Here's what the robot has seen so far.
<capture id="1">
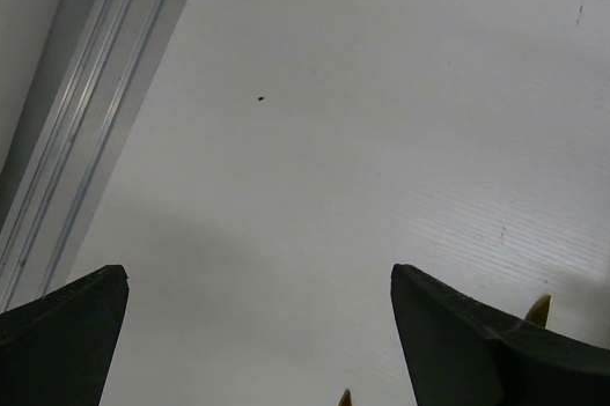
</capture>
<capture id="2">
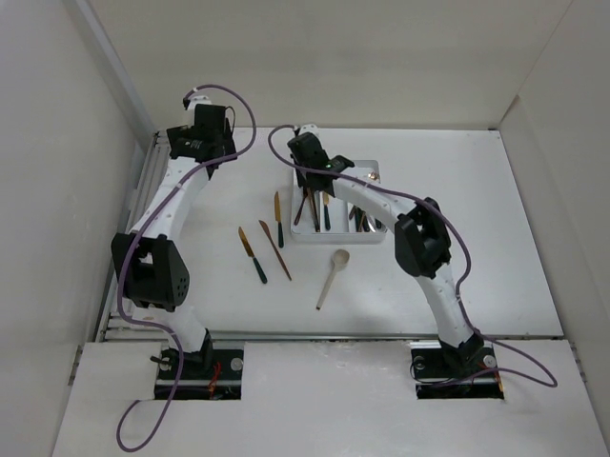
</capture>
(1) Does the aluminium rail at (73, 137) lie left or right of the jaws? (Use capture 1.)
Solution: left
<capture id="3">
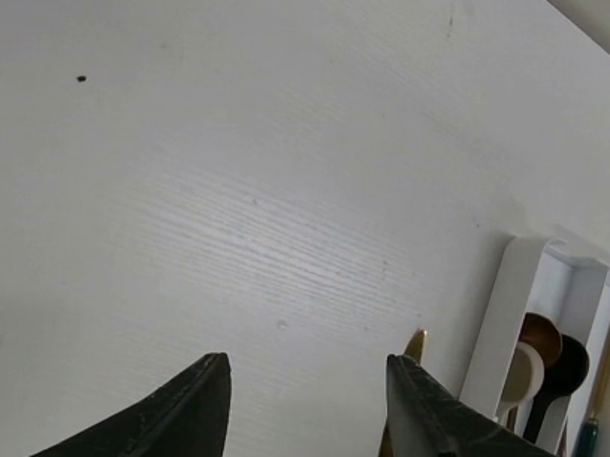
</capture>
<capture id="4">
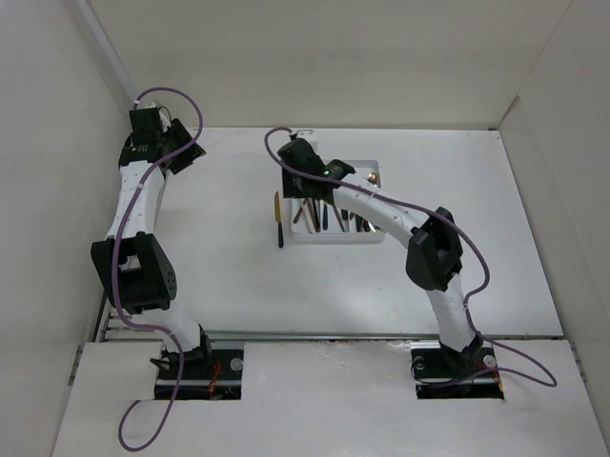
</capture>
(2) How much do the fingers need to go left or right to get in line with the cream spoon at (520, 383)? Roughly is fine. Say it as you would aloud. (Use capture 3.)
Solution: right: fourteen centimetres
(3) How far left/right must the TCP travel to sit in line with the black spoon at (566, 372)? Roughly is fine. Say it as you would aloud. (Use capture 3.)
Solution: right: eighteen centimetres
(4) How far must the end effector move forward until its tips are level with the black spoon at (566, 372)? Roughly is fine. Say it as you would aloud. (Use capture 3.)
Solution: fifteen centimetres
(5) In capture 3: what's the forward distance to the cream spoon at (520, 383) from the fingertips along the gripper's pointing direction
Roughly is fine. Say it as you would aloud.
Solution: thirteen centimetres
